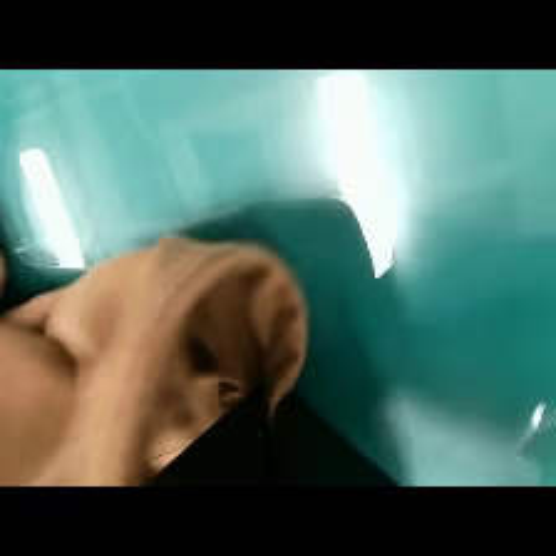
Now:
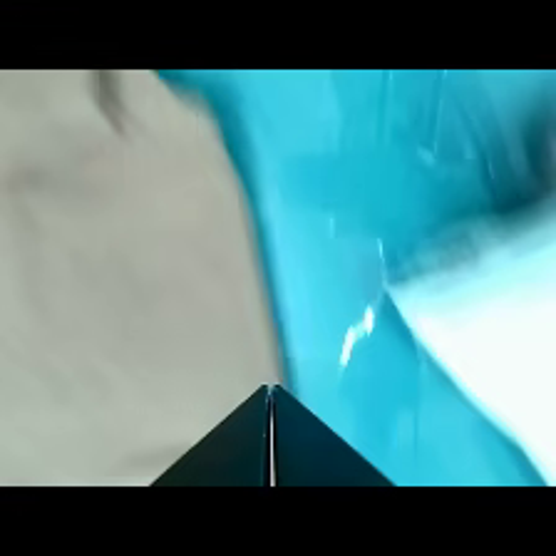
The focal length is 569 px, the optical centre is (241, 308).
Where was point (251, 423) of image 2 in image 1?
on the gripper
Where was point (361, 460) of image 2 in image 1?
on the gripper
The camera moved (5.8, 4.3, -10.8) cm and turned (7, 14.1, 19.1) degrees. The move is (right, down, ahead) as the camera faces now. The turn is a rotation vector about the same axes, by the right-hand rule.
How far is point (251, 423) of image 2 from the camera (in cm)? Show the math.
Match in image 1: it moves with the camera, so can't triangulate
Depth ~ 13.7 cm
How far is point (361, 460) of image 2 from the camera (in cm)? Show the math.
Match in image 1: it moves with the camera, so can't triangulate
Depth ~ 11.6 cm
